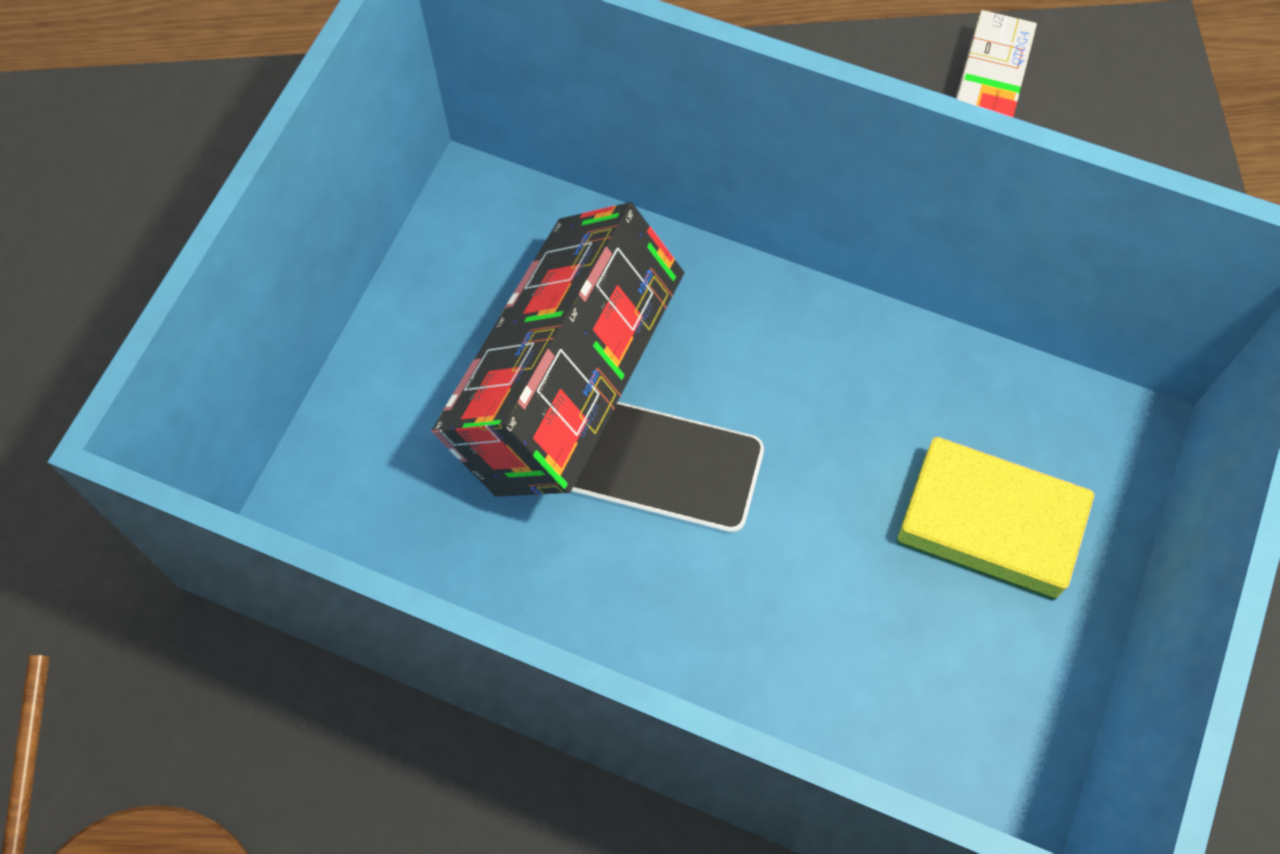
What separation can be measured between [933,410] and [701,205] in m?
0.219

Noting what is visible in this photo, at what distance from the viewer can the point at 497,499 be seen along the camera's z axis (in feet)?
3.122

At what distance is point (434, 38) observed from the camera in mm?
956

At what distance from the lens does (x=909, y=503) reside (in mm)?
934

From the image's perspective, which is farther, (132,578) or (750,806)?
(132,578)

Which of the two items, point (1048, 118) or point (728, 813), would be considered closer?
point (728, 813)

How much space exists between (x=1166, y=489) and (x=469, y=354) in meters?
0.488

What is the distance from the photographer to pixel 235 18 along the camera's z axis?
2.243 m

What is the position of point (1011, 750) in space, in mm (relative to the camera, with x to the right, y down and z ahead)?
(233, 203, 882)

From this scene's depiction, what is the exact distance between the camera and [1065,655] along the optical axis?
90.6 centimetres

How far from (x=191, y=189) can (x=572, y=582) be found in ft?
1.396

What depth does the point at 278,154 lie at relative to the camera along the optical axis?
818 millimetres

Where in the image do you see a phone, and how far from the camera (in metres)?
[673, 468], 0.951 metres

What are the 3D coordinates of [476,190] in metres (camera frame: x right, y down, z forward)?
(-0.122, -0.177, 1.050)

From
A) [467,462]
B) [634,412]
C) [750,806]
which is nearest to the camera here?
[750,806]

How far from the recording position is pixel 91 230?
1042 mm

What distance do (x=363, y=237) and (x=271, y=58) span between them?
0.733ft

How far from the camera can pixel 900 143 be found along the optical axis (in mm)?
853
